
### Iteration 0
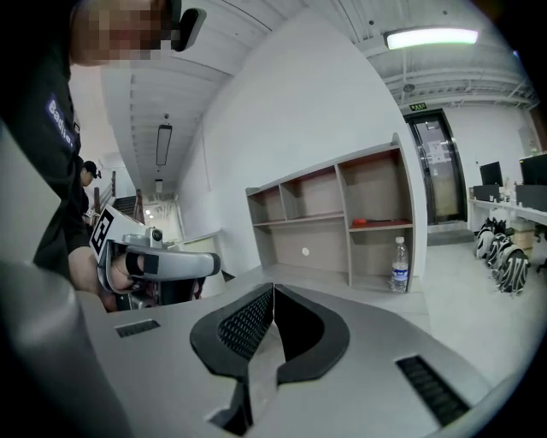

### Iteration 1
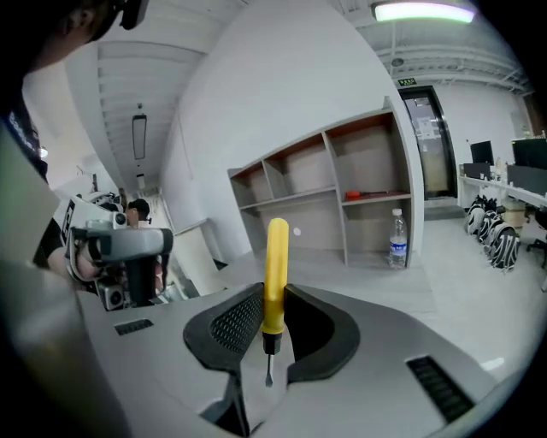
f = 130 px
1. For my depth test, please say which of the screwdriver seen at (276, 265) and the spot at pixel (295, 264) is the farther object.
The spot at pixel (295, 264)
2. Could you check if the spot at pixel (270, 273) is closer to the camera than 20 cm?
Yes
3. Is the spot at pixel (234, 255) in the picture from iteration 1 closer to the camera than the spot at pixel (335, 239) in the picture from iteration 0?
No
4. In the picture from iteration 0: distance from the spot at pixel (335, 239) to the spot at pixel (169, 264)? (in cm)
70.2 cm
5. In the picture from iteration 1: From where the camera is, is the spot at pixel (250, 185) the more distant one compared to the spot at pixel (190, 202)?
No
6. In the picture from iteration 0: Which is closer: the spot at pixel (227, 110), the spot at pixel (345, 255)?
The spot at pixel (345, 255)
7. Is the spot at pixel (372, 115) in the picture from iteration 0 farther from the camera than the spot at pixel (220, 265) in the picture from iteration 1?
No
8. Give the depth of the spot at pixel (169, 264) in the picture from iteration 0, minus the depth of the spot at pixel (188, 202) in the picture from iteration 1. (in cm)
-170.4 cm
